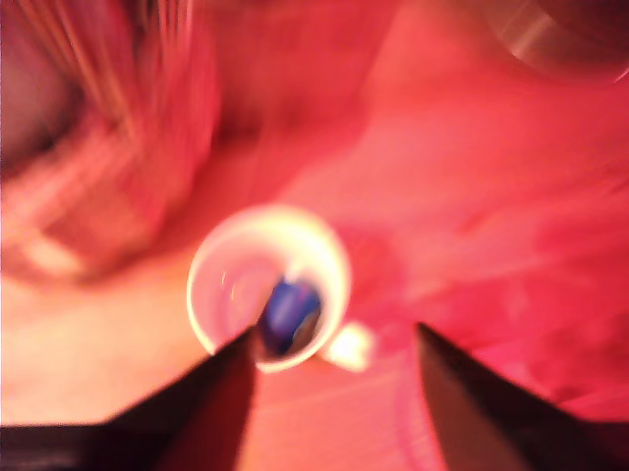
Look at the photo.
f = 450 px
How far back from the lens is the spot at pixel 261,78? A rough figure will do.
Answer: 35 cm
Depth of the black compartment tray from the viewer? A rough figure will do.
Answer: This photo doesn't show any black compartment tray.
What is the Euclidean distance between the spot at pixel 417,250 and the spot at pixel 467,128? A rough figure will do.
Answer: 11 cm
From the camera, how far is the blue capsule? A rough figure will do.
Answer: 26 cm
